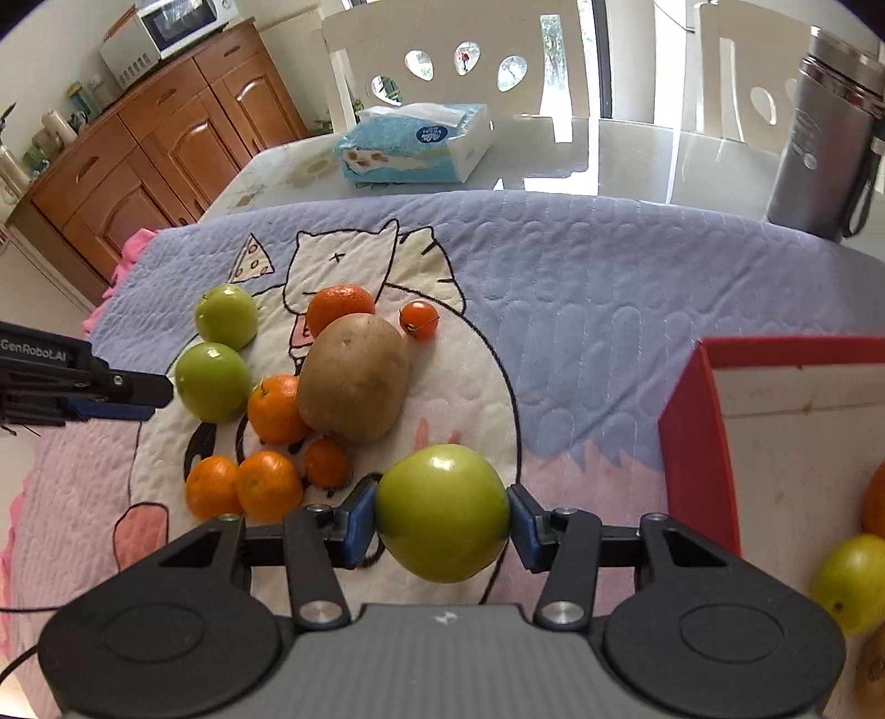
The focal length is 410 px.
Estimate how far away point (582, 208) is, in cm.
24.6
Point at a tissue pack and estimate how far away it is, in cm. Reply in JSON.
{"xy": [422, 141], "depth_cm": 31.2}
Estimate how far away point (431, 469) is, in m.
0.118
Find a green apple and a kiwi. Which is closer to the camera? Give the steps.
Green apple: pixel (441, 503), depth ≈ 11.2 cm
Kiwi: pixel (354, 373), depth ≈ 18.4 cm
Comparison: 11.2 < 18.4
Answer: green apple
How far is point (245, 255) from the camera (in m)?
0.317
